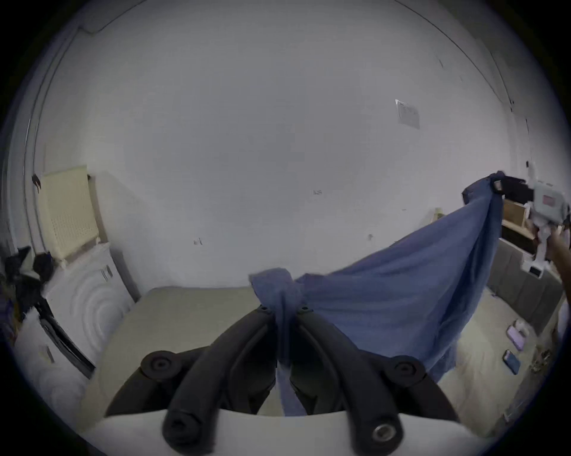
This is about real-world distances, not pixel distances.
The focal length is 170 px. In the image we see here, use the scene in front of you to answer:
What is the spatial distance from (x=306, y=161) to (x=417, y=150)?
777mm

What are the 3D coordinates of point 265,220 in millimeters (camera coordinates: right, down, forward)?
(-101, -39, 816)

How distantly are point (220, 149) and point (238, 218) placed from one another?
0.344 m

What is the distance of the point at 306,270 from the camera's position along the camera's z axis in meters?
0.928

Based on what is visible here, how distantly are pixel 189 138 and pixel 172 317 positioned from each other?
856 mm

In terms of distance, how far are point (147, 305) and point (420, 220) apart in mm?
1794

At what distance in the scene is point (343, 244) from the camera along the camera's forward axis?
91.3 cm

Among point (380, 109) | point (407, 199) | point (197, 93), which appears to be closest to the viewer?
point (197, 93)

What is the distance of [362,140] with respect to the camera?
0.753m

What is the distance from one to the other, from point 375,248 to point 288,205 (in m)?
0.618

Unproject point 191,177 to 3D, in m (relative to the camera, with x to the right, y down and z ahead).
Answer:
(-0.456, -0.244, 0.707)

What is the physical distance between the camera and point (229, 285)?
896 millimetres

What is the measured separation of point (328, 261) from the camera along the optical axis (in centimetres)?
93.0

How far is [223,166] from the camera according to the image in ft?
2.344

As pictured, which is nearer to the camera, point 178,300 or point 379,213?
point 178,300

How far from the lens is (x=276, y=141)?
71.1cm

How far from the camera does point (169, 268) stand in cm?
83.2

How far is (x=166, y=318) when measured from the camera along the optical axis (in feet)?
1.958

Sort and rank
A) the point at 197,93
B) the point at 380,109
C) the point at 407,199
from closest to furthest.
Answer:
1. the point at 197,93
2. the point at 380,109
3. the point at 407,199

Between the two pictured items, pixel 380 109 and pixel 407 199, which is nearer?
pixel 380 109

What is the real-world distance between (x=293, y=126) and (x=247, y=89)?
29.7 cm

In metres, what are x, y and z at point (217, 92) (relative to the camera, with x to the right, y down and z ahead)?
(-0.326, -0.652, 0.589)

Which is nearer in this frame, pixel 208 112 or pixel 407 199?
pixel 208 112
